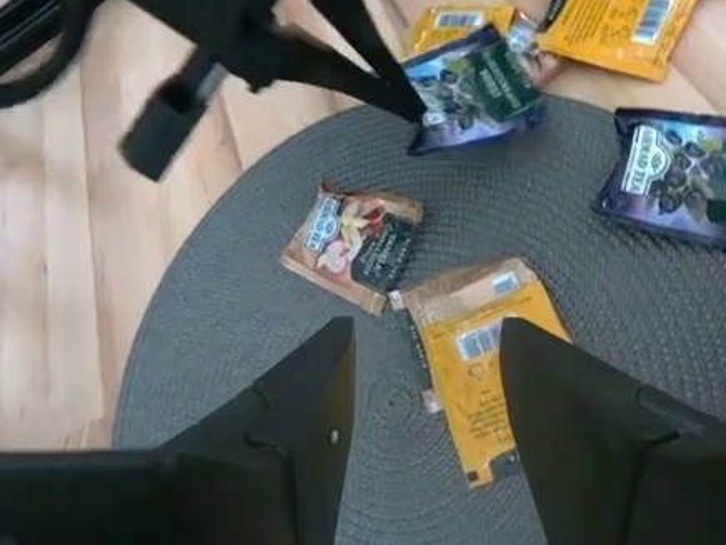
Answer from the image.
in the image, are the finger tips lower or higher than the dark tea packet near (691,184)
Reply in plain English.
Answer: In the image, the finger tips appear lower than the dark tea packet near (691,184).
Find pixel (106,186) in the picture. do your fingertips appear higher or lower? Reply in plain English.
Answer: The fingertips are lower in the picture.
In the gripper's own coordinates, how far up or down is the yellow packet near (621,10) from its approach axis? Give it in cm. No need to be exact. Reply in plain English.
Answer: In the gripper frame, the vertical correction needed to align with the yellow packet near (621,10) is 7 centimetres up.
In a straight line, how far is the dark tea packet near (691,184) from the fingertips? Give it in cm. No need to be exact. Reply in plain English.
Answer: The dark tea packet near (691,184) lies roughly 19 centimetres from the fingertips.
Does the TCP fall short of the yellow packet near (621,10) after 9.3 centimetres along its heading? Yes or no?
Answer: Yes.
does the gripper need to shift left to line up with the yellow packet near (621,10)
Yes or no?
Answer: No.
